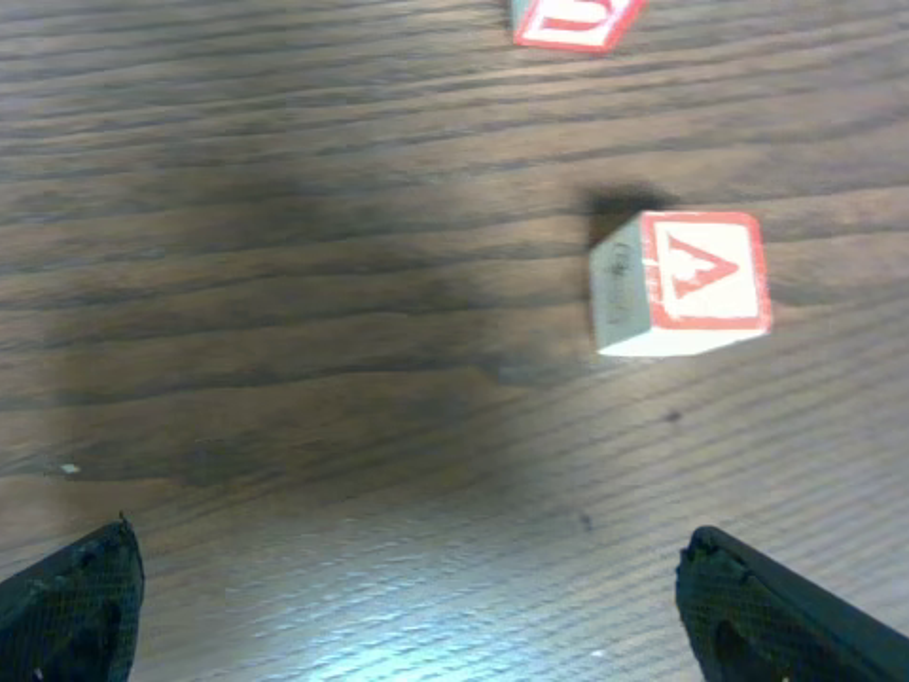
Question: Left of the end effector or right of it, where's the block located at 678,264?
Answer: right

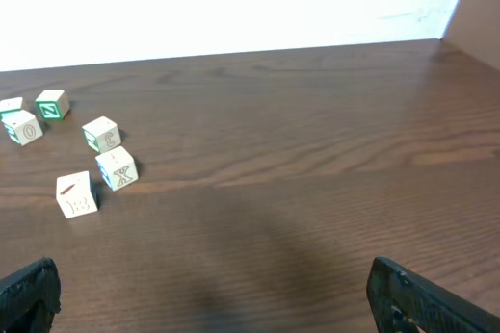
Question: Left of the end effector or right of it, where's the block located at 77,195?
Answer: left

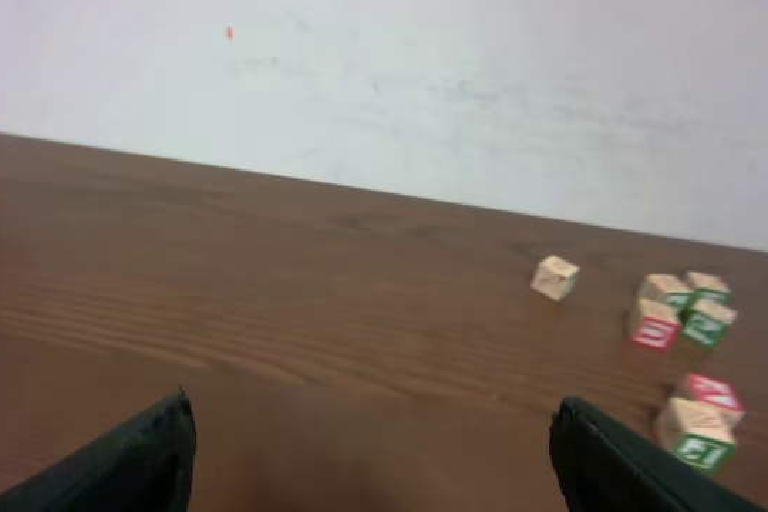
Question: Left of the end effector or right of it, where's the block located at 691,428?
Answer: right

